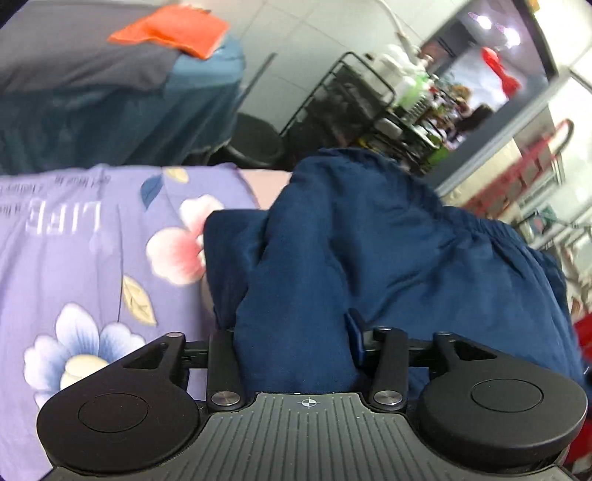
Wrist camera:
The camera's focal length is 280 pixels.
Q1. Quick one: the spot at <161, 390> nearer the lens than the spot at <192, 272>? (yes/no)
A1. yes

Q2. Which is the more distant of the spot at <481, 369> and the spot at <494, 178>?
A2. the spot at <494, 178>

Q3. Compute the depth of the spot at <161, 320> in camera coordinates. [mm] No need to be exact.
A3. approximately 198 mm

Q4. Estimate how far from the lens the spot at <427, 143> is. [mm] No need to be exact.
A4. approximately 847 mm

